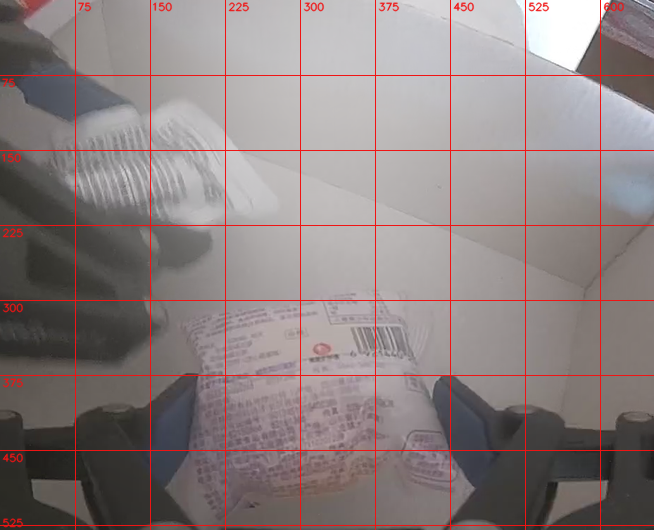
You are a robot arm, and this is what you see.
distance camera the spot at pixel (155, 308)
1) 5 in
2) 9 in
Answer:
1)
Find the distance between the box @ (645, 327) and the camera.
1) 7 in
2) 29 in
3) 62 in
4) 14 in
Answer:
1)
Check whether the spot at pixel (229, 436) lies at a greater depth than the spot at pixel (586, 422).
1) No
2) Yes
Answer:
1)
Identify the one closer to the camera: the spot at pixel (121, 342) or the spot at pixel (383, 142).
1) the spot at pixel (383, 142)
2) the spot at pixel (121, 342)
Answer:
2)
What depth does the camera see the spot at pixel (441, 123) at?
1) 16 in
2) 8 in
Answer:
2)
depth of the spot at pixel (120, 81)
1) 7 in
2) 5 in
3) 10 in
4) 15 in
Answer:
3)
